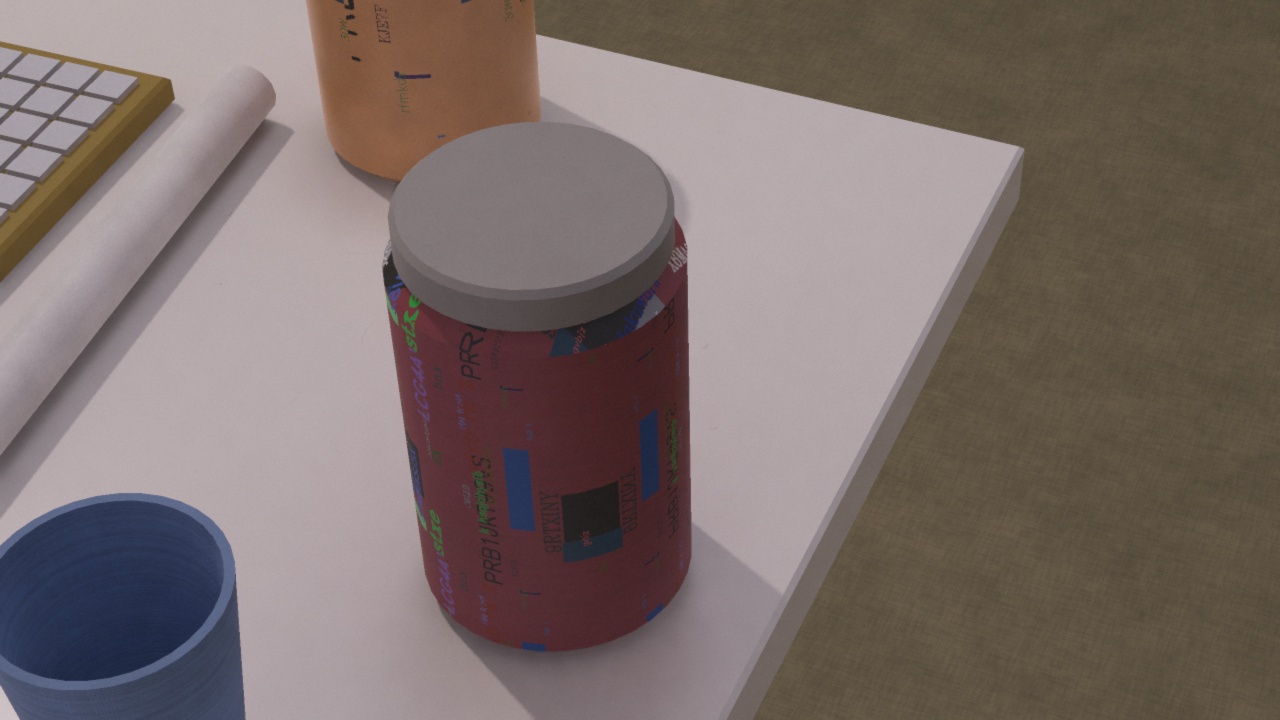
Question: Could you estimate how far the jar at (544, 381) is from the camera in centimeters? A rough figure will do. Number only.
Answer: 58

Question: Find the distance between the surface at (466, 464) and the camera. (in centimeters) A rough figure will do. Number only.
Answer: 61

Question: What's the 3D distance the surface at (105, 277) to the jar at (544, 381) in centimeters? A rough figure will do. Number only.
Answer: 26

Question: I'd like the distance from the camera to the surface at (153, 118). (in centimeters) A rough figure will do. Number only.
Answer: 88

Question: If you measured straight from the surface at (694, 382) to the surface at (566, 645) with a ruler, what would you get in centimeters? A rough figure will do. Number only.
Answer: 14

Question: Checking: how far is the surface at (153, 118) from the surface at (109, 48) in centimeters? A rough figure will do. Number only.
Answer: 7

Question: Which has the lower depth value, the surface at (566, 645) or the surface at (105, 277)?
Answer: surface at (566, 645)

Question: Need depth of the surface at (694, 382) from the camera. (in centimeters) A rough figure will do. Number only.
Answer: 76

